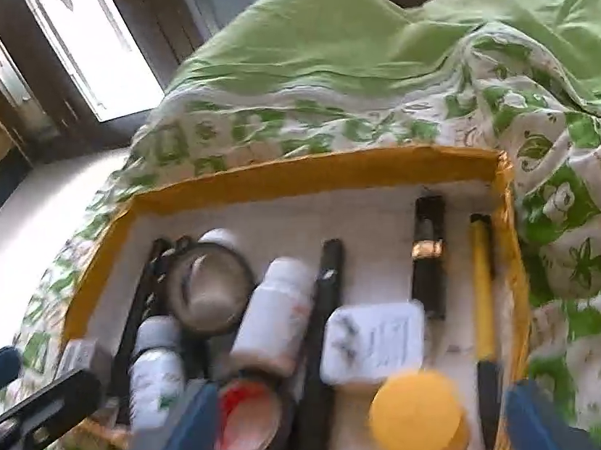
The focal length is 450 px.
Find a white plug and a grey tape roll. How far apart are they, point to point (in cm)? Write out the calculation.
White plug: at (374, 343), depth: about 21.1 cm
Grey tape roll: at (209, 288), depth: about 26.3 cm
Gap in the image plane: about 10.3 cm
Depth gap = 26.3 - 21.1 = 5.2 cm
Distance = sqrt(gap in the image plane^2 + depth gap^2) = sqrt(10.3^2 + 5.2^2) = 11.5 cm
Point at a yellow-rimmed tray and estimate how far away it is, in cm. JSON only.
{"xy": [293, 172], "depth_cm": 28.1}
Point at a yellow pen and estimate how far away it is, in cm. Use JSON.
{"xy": [483, 299], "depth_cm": 22.3}
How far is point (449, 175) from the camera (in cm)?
24.8
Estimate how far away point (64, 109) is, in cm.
167.6
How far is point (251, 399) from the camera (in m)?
0.233
